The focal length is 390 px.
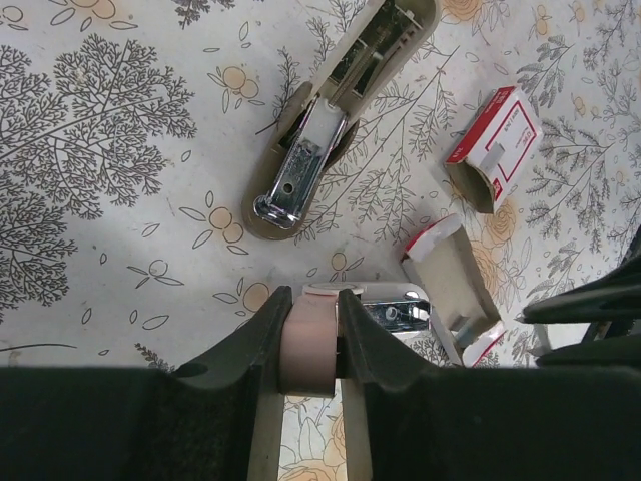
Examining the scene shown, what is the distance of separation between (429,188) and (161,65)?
0.463ft

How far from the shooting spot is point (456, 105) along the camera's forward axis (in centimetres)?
22.3

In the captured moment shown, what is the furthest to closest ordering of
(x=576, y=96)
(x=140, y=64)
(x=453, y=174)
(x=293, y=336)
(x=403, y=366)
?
(x=576, y=96) → (x=453, y=174) → (x=140, y=64) → (x=293, y=336) → (x=403, y=366)

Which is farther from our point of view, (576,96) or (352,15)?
(576,96)

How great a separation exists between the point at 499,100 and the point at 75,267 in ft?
0.749

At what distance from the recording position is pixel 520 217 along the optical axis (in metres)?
0.244

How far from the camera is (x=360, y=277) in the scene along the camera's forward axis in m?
0.191

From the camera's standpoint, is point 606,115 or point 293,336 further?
point 606,115

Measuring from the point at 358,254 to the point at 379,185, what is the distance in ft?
0.120

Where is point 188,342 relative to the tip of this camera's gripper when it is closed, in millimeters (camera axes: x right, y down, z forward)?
(-50, 20, 6)

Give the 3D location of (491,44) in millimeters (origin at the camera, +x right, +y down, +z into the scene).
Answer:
(104, -124, 237)

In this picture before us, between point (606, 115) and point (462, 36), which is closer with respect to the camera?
point (462, 36)

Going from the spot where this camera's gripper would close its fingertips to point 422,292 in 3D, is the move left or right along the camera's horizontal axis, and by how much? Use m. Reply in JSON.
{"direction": "right", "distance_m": 0.052}

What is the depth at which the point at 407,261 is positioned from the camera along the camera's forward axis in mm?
200

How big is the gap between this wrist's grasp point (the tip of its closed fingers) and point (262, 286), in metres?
0.030

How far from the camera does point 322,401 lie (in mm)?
180

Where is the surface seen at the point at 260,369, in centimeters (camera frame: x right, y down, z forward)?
(-1.3, 2.6, 8.0)

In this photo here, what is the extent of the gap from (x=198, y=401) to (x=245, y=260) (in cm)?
12.4

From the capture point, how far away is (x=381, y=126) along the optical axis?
0.199 meters

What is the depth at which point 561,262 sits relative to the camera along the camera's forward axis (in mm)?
261

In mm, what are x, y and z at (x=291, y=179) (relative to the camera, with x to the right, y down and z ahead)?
(-13, -27, 159)

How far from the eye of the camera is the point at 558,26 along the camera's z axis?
268mm

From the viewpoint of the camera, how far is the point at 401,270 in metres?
0.202

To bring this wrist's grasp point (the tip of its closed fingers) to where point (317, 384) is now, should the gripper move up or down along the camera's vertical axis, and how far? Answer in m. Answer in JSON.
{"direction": "down", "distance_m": 0.018}

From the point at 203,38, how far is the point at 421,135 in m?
0.117

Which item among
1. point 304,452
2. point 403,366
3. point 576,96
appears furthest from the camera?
point 576,96

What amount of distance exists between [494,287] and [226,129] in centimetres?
17.5
